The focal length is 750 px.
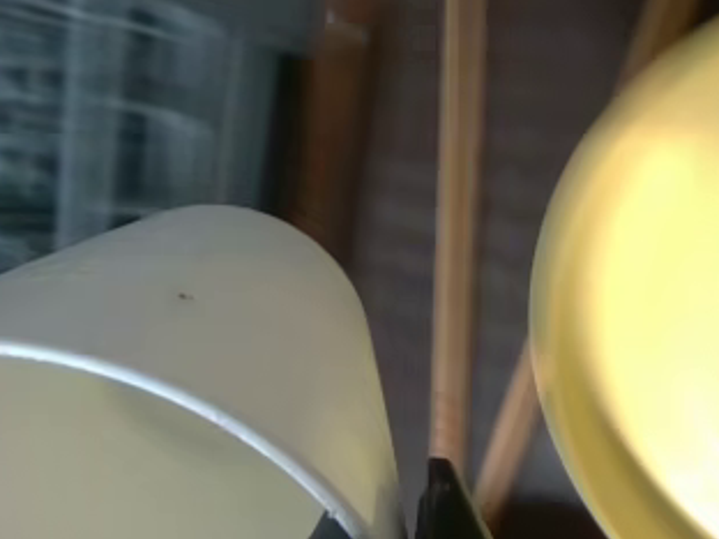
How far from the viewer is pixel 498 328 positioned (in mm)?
273

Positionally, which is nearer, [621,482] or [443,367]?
[621,482]

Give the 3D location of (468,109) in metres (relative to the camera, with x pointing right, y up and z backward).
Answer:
(0.041, 0.060, -0.277)

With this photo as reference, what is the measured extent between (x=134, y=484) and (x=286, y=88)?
226mm

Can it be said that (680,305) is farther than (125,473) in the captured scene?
Yes

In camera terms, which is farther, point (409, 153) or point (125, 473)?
point (409, 153)

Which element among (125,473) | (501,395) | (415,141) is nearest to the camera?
(125,473)

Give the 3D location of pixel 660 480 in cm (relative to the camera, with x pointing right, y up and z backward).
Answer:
(9.6, -6.7, -23.4)

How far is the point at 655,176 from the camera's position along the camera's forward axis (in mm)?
227

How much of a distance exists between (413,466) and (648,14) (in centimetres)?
18.7

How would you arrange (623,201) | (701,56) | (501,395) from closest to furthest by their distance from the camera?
1. (701,56)
2. (623,201)
3. (501,395)

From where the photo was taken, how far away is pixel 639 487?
23.5 cm

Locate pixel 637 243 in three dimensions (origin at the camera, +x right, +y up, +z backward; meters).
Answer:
(0.089, 0.008, -0.234)

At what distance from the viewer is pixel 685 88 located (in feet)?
0.70

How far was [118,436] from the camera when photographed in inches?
5.37

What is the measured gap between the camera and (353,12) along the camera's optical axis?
1.029ft

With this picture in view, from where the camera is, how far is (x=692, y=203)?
0.734 ft

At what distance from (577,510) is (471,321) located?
0.248 feet

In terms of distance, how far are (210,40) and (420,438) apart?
178 millimetres

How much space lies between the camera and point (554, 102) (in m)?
0.25

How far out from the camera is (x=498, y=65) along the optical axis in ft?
0.88

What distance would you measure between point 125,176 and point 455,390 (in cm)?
14.9

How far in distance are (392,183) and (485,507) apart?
0.13 metres
